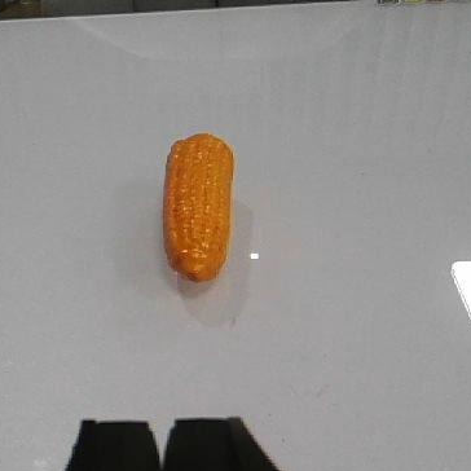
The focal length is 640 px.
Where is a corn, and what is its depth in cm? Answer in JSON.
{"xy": [201, 161], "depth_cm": 40.7}
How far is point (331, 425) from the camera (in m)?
0.291
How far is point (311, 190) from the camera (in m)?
0.450
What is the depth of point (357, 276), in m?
0.373
